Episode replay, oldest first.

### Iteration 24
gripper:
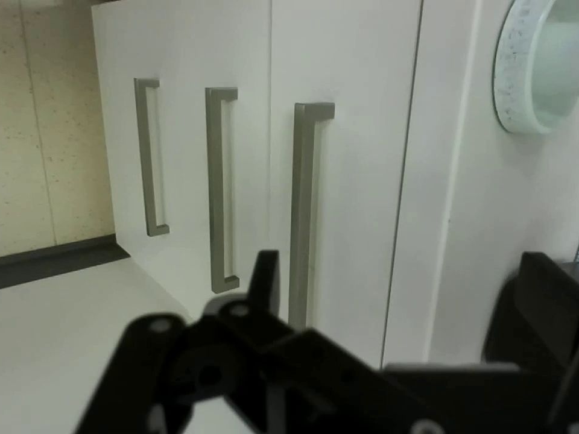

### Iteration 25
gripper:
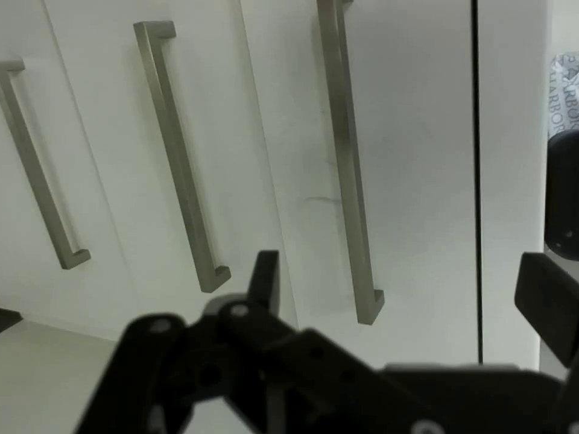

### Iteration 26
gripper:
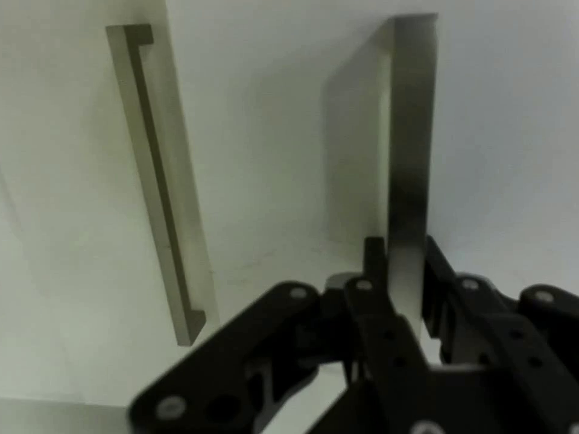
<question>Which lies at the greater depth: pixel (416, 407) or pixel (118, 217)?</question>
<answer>pixel (118, 217)</answer>
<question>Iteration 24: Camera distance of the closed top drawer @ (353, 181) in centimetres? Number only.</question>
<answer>35.2</answer>
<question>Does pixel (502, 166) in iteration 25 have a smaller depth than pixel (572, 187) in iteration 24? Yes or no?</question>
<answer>yes</answer>
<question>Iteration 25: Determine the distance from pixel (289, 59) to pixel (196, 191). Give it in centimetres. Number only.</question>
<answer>16.5</answer>
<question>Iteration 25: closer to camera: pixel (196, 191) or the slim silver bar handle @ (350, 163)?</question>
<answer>slim silver bar handle @ (350, 163)</answer>
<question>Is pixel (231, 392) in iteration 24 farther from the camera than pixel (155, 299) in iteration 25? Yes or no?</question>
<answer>no</answer>
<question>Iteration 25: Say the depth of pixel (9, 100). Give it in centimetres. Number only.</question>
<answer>50.1</answer>
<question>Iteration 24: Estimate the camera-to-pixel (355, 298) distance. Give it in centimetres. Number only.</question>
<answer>37.3</answer>
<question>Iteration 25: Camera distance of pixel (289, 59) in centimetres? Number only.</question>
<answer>32.4</answer>
